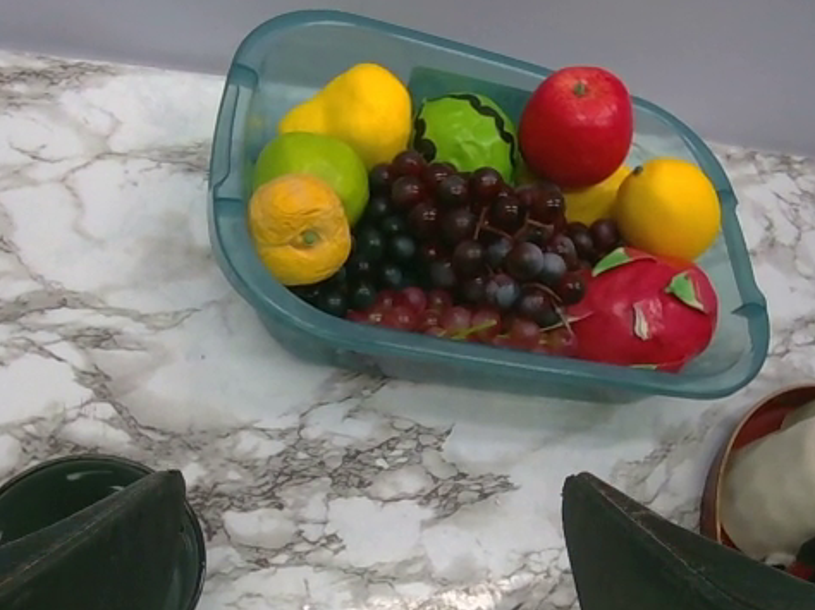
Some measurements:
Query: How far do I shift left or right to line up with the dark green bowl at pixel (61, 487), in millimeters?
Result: 131 mm left.
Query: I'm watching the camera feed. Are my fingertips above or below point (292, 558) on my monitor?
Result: Above.
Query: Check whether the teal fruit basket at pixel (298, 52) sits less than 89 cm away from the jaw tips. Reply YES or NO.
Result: YES.
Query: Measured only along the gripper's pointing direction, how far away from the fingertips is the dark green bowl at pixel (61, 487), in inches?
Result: Approx. 2.6 in.
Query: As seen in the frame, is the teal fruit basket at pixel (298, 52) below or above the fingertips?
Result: Above.
